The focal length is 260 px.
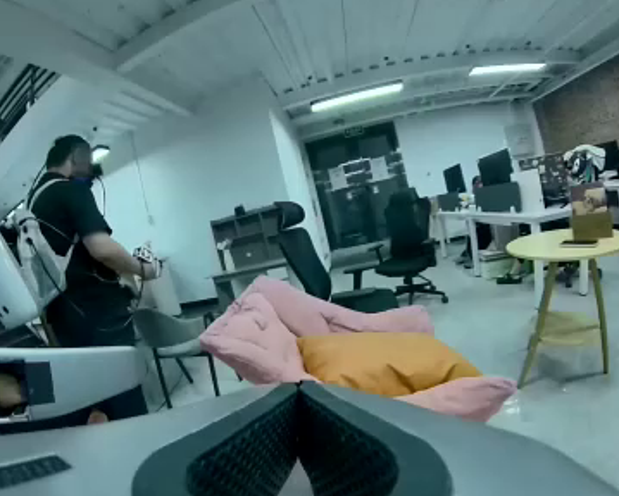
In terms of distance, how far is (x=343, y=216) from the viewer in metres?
4.885

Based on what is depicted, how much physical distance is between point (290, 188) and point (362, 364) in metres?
2.530

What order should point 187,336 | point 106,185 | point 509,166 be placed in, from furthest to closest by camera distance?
point 106,185 → point 509,166 → point 187,336

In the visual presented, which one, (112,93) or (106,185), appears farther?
(106,185)

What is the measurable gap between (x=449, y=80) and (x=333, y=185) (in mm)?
2671

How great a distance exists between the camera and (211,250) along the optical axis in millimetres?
2948

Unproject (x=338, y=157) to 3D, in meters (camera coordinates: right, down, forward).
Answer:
(0.553, -1.695, 4.757)

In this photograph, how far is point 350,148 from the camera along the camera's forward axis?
4.702 m

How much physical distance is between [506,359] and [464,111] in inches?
184.26

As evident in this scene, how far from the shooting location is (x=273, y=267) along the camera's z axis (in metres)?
2.450

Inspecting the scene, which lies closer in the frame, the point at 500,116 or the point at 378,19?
the point at 378,19

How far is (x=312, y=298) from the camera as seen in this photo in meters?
1.022

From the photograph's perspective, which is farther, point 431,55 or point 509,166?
point 431,55

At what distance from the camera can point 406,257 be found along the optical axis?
2.523m

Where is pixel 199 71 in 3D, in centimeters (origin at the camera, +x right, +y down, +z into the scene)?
(-111.2, -182.3, 227.3)

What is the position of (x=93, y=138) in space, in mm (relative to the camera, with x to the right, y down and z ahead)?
(-2791, -1456, 2677)

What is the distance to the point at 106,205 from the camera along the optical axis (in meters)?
3.145

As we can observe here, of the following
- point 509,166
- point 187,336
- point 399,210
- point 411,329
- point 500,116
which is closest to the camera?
point 411,329

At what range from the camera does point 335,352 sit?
0.692 meters

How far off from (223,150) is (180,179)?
0.661 m

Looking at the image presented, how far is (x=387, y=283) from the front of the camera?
3196 mm

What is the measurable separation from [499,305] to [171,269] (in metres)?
3.535

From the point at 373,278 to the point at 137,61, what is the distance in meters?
3.488
